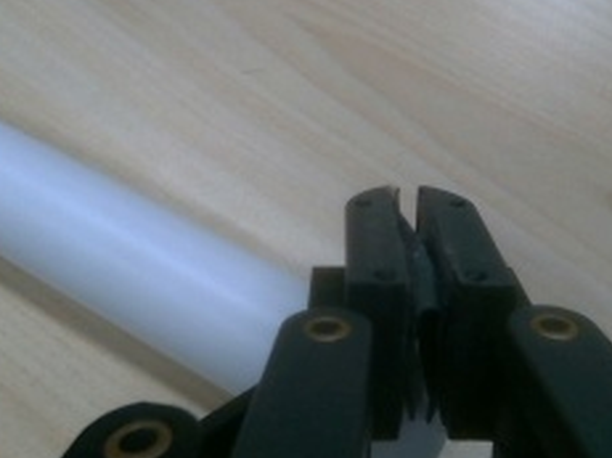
the spot at pixel (300, 229) depth (from camera) (centimetres) = 14
sensor-to-spot at pixel (451, 239) distance (centimetres) = 8
distance from camera to the white handle at pixel (33, 207) (centimetres) = 11
closer to camera (the spot at pixel (226, 56) vs the spot at pixel (242, 321)) = spot at pixel (242, 321)
distance camera to the spot at pixel (552, 91) (centimetres) = 16
Distance (the spot at pixel (451, 239), the white handle at pixel (33, 207)) (centimetres) = 7
the spot at pixel (123, 393) range from camera (centimetres) = 13
distance from camera to the spot at pixel (454, 75) (centimetres) = 16
